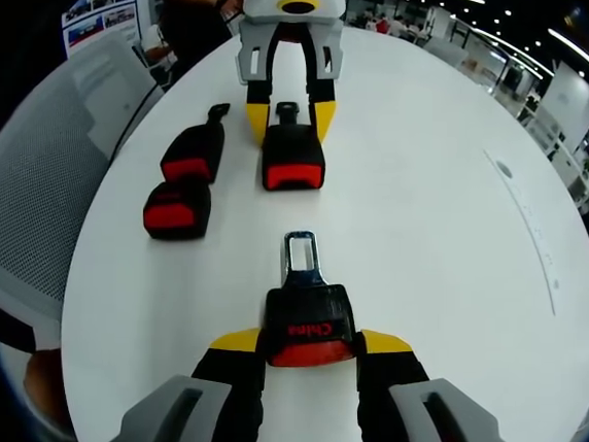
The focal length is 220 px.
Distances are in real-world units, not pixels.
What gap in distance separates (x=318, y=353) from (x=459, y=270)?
14.9 centimetres

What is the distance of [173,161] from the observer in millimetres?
166

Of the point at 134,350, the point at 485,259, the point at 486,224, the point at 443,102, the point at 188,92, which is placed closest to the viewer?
the point at 134,350

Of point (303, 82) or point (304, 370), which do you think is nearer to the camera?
point (304, 370)

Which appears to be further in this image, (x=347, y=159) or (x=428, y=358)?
(x=347, y=159)

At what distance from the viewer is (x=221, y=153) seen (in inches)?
8.02

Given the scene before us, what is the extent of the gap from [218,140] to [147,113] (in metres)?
0.229

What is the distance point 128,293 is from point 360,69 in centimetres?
56.2

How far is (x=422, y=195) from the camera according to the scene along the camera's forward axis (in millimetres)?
195

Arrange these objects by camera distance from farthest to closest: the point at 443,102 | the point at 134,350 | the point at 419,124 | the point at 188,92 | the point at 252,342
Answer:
1. the point at 443,102
2. the point at 188,92
3. the point at 419,124
4. the point at 134,350
5. the point at 252,342

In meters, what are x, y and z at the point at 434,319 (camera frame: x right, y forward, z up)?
(0.107, 0.131, -0.076)

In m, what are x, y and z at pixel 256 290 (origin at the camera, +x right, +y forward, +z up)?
(-0.026, 0.144, -0.047)

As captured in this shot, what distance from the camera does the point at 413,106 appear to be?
31.0cm

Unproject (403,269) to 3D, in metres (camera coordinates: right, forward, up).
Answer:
(0.085, 0.154, -0.038)

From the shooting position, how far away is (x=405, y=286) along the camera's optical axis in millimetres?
146

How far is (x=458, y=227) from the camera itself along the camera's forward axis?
0.580 ft

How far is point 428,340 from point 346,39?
0.968 m

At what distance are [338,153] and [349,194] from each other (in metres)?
0.056

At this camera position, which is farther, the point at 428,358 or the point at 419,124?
the point at 419,124

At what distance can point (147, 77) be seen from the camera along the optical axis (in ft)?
0.927

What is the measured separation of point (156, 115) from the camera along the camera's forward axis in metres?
0.274

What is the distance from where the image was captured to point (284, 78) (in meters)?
0.332

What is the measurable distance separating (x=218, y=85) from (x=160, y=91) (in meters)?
0.133
